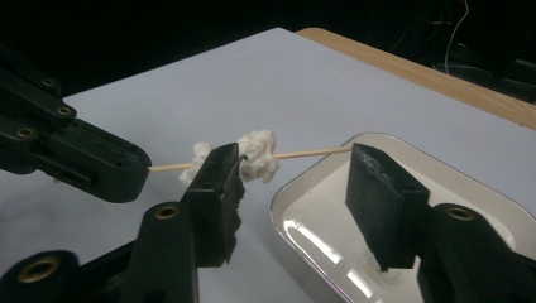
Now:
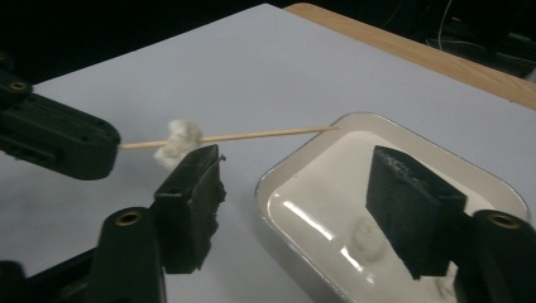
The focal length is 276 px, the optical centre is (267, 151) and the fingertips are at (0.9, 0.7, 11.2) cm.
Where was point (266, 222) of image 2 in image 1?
[281, 237]
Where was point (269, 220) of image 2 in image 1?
[285, 233]
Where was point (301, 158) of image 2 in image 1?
[314, 176]
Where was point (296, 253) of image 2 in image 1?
[310, 266]
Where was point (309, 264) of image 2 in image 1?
[321, 276]
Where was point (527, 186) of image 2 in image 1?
out of view
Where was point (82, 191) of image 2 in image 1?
[107, 211]
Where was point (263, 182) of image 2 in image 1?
[279, 198]
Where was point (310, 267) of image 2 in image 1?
[323, 281]
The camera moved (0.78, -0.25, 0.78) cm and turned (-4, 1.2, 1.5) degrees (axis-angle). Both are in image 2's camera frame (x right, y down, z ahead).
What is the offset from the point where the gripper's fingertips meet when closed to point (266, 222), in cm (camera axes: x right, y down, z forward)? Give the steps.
In image 1: (281, 237)
Lens distortion: small, but the parallax is too slight for a reliable depth
Depth ≈ 19.1 cm
Right of the camera = (x − centre x) × depth ÷ focal length = (266 − 267) × 19.1 ÷ 276 = -0.1 cm
Down from the camera = (y − centre y) × depth ÷ focal length = (222 − 151) × 19.1 ÷ 276 = 4.9 cm
Offset = (right, down, depth) − fingertips = (-0.1, 4.9, 19.1) − (0.9, 0.7, 11.2) = (-1.0, 4.2, 7.9) cm
Between the fingers? no
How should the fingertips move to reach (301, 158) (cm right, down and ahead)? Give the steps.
In image 1: (314, 176)
Lens distortion: small
Without the rotation = (314, 176) rotated by (4, -1.2, -1.5) degrees = (308, 155)
Parallax in x = 308 − 301 = 7 px, too small to triangulate
Depth ≈ 23.2 cm
Right of the camera = (x − centre x) × depth ÷ focal length = (301 − 267) × 23.2 ÷ 276 = 2.9 cm
Down from the camera = (y − centre y) × depth ÷ focal length = (158 − 151) × 23.2 ÷ 276 = 0.6 cm
Offset = (right, down, depth) − fingertips = (2.9, 0.6, 23.2) − (0.9, 0.7, 11.2) = (2.0, -0.1, 12.0) cm
Between the fingers? no
